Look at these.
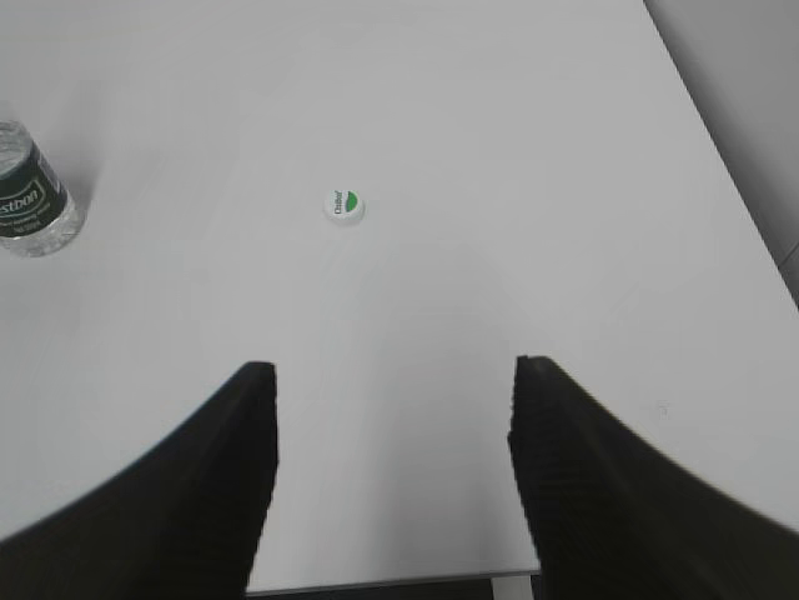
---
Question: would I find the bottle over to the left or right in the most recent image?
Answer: Left

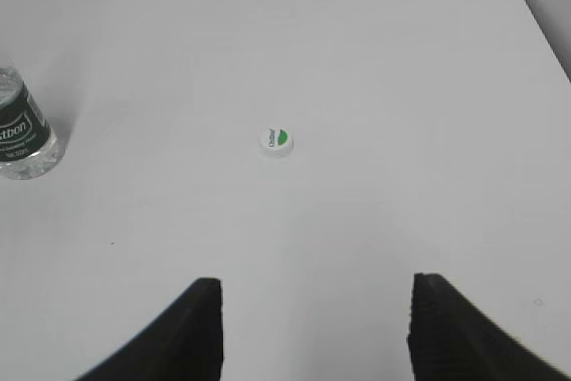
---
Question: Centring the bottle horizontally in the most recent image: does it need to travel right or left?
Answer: Right

